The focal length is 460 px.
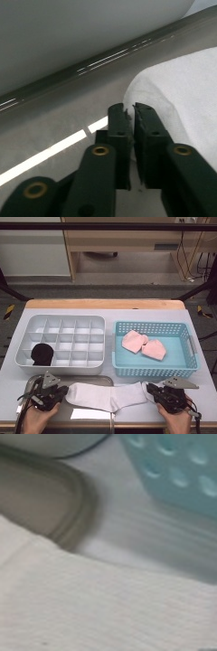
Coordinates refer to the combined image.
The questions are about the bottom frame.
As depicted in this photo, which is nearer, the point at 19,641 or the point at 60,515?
the point at 19,641

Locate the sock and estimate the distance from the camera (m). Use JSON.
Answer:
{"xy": [36, 637], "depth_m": 0.175}

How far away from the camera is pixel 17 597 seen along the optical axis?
0.626ft

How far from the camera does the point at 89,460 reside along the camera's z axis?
25.3 centimetres

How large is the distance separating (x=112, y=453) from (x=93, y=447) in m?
0.01

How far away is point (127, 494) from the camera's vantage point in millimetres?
223

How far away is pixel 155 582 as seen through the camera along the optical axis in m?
0.17

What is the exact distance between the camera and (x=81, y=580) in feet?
0.61

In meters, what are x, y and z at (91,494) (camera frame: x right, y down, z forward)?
(-0.006, -0.022, 0.227)

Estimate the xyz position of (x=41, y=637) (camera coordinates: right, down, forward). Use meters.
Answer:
(-0.023, 0.034, 0.174)

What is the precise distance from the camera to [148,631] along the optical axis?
15.8 cm

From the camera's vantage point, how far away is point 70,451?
0.26 m

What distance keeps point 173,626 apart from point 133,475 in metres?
0.10

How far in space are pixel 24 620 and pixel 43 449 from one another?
10.8cm

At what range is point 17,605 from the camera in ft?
0.62

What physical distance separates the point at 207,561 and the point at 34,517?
0.09 m
